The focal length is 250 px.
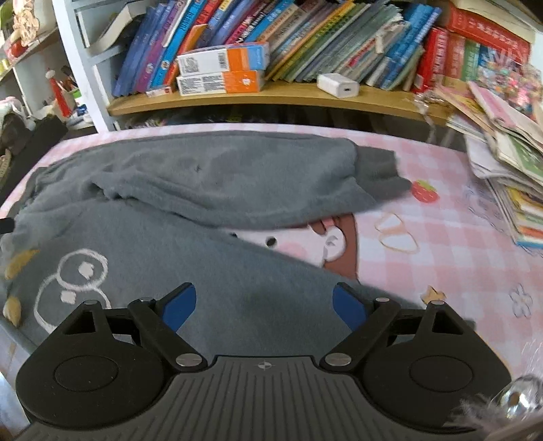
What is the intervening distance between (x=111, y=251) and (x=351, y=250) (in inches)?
9.17

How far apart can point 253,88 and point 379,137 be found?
21.0 centimetres

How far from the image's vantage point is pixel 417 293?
17.8 centimetres

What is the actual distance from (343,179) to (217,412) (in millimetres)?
247

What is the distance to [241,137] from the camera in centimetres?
32.6

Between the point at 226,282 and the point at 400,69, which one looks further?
the point at 400,69

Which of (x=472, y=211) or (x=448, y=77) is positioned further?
(x=448, y=77)

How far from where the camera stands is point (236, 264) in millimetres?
207

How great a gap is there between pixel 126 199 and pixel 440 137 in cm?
45.6

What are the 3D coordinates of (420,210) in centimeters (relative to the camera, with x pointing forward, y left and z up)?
(23.4, -17.0, 1.6)

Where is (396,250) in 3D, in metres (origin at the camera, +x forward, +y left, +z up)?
(0.207, -0.122, -0.023)

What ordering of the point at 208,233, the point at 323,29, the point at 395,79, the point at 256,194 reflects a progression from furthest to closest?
the point at 395,79 → the point at 323,29 → the point at 256,194 → the point at 208,233

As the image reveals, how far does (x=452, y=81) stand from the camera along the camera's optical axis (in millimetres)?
328

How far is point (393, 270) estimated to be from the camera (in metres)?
0.20

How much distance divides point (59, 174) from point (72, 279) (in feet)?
0.78

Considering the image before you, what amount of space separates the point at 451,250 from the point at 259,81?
14.24 inches

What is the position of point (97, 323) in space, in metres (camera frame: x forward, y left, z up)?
(0.064, 0.053, -0.032)

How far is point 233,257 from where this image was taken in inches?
8.26

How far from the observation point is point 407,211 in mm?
235

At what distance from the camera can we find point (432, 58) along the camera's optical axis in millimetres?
274

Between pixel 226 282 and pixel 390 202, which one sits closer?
pixel 226 282

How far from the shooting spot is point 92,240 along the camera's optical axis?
0.767ft

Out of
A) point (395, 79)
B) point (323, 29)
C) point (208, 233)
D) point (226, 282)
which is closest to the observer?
point (226, 282)
